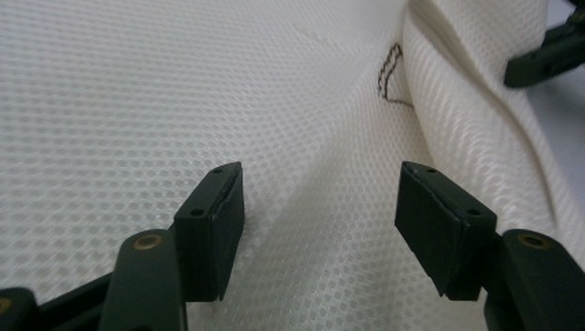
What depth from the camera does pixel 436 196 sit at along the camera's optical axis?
0.08 m

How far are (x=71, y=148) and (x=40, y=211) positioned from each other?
27 mm

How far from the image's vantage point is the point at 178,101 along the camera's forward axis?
5.74 inches

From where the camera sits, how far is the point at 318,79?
189 mm

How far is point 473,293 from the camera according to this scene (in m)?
0.07

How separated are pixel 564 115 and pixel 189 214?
34.0 centimetres

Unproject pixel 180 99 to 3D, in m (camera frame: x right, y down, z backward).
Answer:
(-0.055, -0.032, -0.146)

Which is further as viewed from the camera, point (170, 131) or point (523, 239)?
point (170, 131)

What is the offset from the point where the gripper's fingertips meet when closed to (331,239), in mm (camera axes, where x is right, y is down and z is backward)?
(7, 24, -14)

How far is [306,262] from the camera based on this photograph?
114 mm

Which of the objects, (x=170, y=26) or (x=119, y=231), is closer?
(x=119, y=231)

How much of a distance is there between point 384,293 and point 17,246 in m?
0.14

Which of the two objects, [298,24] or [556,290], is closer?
[556,290]

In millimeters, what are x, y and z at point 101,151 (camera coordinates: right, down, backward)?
(-79, -6, -122)

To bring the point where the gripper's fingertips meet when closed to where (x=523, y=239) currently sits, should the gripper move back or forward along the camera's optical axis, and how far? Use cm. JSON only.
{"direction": "back", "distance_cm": 4.8}

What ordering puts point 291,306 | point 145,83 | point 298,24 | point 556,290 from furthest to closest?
point 298,24 > point 145,83 > point 291,306 > point 556,290

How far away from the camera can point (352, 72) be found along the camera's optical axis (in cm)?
20.5

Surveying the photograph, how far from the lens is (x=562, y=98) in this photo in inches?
11.05

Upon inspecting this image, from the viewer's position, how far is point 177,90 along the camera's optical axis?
5.84 inches

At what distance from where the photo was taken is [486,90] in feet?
0.63

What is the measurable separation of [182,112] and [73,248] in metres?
0.07

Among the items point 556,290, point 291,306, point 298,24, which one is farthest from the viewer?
point 298,24

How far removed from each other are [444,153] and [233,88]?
12.2 cm

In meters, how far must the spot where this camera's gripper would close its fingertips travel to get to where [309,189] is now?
0.02

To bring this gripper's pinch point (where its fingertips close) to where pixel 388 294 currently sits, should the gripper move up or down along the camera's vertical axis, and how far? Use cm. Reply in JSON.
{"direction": "down", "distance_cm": 5.2}

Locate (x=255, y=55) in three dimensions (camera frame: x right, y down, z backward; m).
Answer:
(-0.022, -0.065, -0.178)
